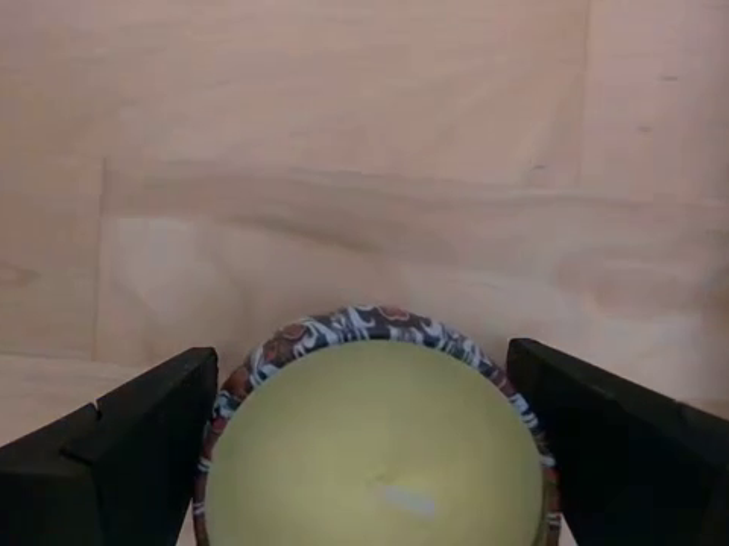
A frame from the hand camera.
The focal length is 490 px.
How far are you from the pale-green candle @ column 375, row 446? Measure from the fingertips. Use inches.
1.2 in
